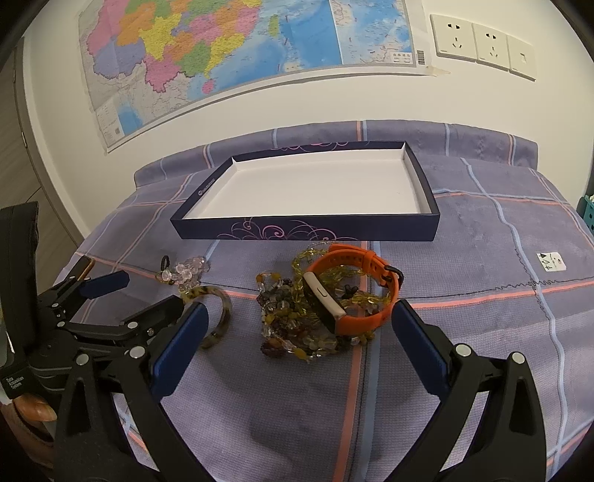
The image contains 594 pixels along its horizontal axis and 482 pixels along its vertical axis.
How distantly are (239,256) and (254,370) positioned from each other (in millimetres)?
121

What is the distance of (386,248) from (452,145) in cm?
30.9

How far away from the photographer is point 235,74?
356 mm

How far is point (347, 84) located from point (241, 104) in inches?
8.51

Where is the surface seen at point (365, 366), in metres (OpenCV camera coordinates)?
(0.042, 0.081, 0.124)

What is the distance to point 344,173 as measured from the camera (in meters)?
0.308

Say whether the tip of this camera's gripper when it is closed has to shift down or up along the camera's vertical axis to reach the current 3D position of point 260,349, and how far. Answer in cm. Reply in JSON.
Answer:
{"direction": "down", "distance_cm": 3.7}

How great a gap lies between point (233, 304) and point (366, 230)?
0.435 ft

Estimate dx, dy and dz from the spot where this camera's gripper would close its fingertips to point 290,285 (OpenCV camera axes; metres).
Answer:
(-0.008, 0.000, 0.048)

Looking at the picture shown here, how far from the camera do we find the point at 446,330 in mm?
125

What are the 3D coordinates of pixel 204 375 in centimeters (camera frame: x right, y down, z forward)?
(-7.0, 10.0, 13.6)

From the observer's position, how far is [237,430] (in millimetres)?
102

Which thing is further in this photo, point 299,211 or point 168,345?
point 299,211

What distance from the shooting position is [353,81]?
0.331 m

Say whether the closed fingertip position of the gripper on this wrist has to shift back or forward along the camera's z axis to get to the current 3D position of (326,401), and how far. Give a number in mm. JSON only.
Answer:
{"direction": "back", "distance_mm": 18}

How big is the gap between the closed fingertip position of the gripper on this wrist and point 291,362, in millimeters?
47

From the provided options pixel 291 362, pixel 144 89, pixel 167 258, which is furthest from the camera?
pixel 144 89

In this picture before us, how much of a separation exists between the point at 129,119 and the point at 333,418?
77.0 cm

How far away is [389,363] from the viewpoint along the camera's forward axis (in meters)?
0.121

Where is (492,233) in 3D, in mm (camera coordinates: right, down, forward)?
(199, -6, 172)

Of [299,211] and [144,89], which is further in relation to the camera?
[144,89]

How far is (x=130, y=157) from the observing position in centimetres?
54.9

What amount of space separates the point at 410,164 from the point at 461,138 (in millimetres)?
177

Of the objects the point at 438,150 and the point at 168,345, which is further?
the point at 438,150

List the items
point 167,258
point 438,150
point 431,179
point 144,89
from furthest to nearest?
point 144,89 → point 438,150 → point 431,179 → point 167,258

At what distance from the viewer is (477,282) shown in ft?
0.468

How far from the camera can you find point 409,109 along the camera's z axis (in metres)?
0.337
